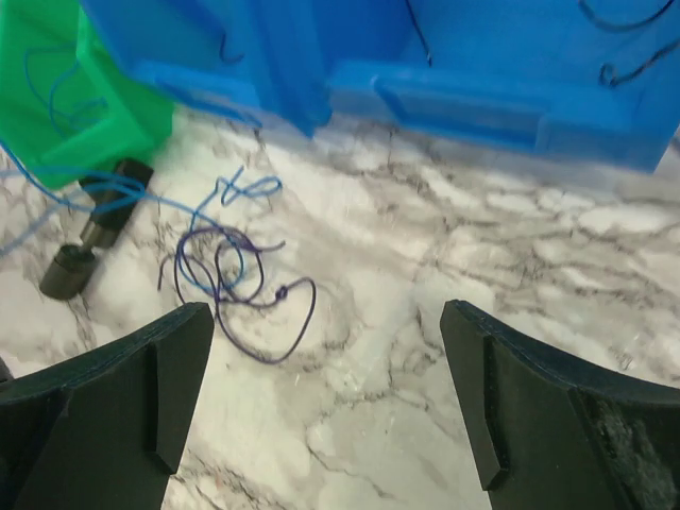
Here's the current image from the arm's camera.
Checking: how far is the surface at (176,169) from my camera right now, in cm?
approx. 32.4 centimeters
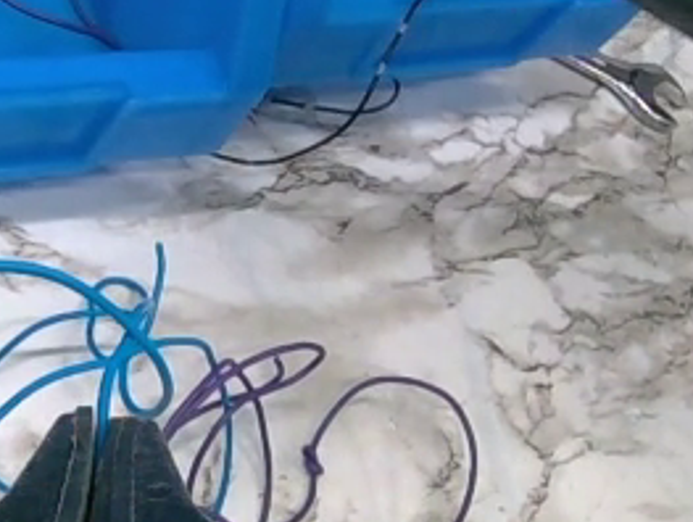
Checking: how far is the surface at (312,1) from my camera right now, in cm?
approx. 28.1 centimeters
